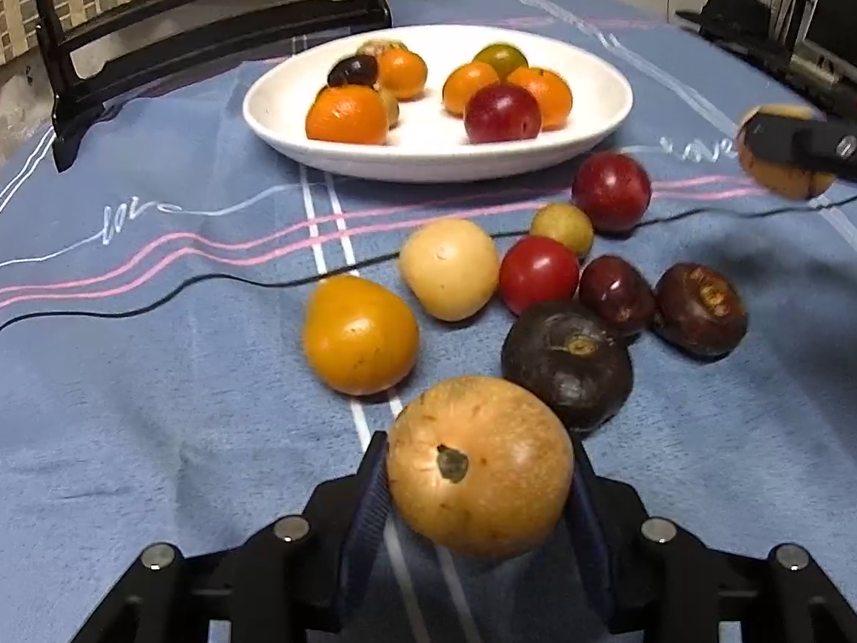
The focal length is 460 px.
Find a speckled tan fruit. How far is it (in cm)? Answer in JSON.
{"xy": [479, 469], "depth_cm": 9.2}
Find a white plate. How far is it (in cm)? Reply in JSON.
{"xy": [417, 159], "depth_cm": 19.4}
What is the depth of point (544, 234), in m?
0.18
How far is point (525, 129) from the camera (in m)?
0.23
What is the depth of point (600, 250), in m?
0.21
